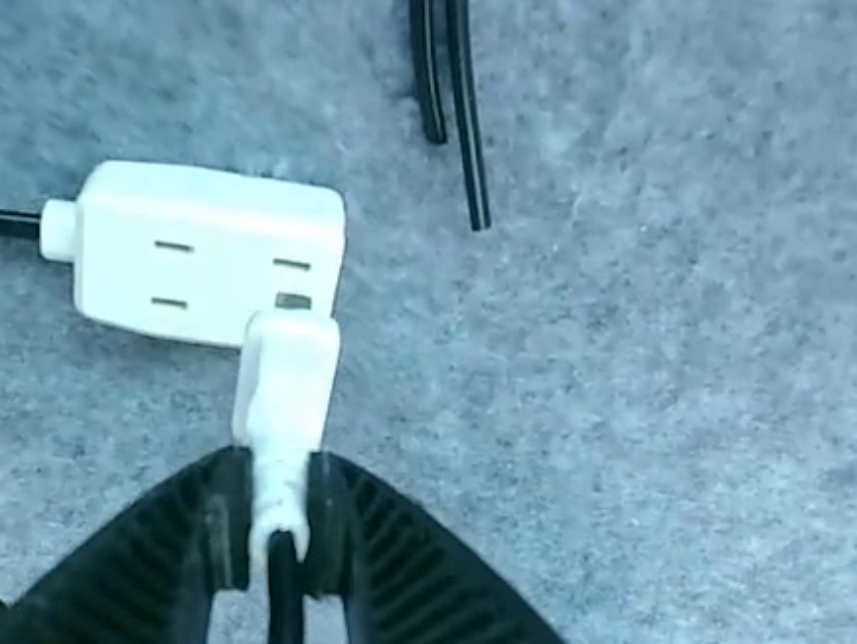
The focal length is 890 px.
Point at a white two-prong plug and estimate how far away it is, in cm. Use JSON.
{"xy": [285, 388], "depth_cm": 13.9}
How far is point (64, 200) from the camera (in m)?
0.173
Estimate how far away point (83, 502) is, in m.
0.213
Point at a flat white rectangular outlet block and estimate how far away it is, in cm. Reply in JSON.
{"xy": [192, 249], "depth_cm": 16.6}
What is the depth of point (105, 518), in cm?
21.6
